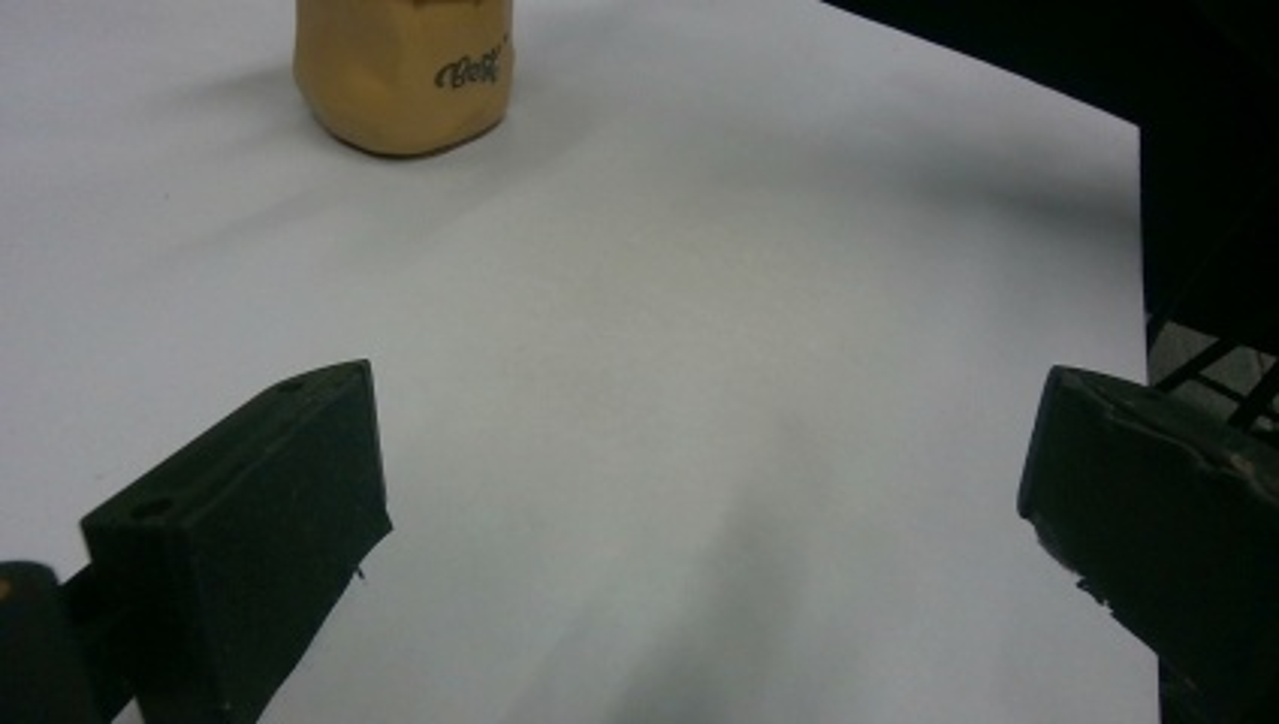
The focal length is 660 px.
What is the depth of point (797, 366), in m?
0.22
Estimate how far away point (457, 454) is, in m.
0.17
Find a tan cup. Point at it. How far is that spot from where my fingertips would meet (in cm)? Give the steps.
Where the fingertips would meet: pixel (694, 406), depth ≈ 11.4 cm
Tan cup: pixel (402, 61), depth ≈ 22.8 cm
Forward = object depth − fingertip depth = 22.8 − 11.4 = 11.4 cm
Right of the fingertips ≈ -9.2 cm
Down from the fingertips ≈ -11.3 cm
Distance = √(forward² + right² + down²) = √(11.4² + (-9.2)² + (-11.3)²) = 18.5 cm
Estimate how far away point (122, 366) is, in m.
0.17
